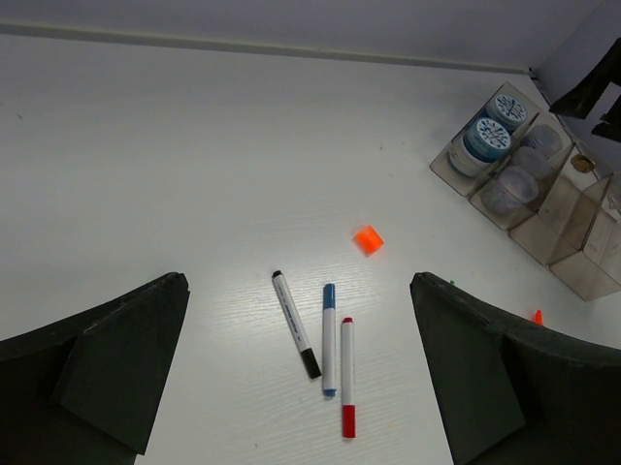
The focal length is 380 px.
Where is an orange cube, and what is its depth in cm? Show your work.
Position in the image: (369, 239)
Opposite edges: (360, 230), (376, 251)
Size in the image = √((376 - 360)² + (251 - 230)²) = 26 px
Actual size ≈ 3.4 cm
Distance from the camera = focal length × actual size / size in the image = 380 × 3.4 / 26 = 49.7 cm
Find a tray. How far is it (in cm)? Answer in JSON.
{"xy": [572, 233], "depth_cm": 58.3}
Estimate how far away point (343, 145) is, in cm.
55.8
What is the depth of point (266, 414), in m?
0.363
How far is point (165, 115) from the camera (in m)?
0.490
